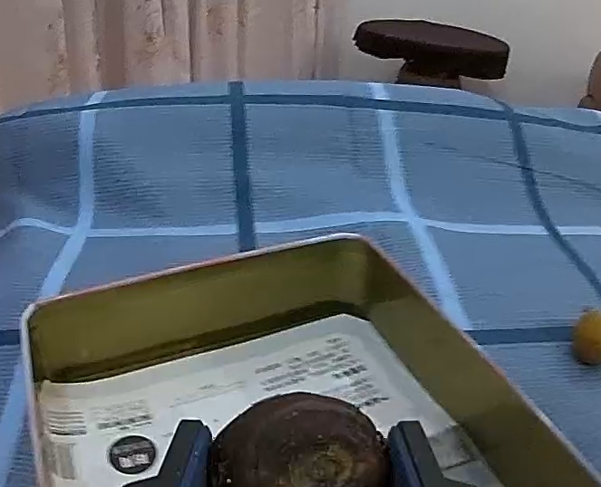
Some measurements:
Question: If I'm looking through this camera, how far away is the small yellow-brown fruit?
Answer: 24.1 centimeters

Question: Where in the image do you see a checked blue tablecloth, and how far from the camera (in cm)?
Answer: (317, 177), 36.8 centimeters

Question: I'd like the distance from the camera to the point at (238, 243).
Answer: 32.9 centimeters

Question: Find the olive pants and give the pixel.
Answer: can't see any olive pants

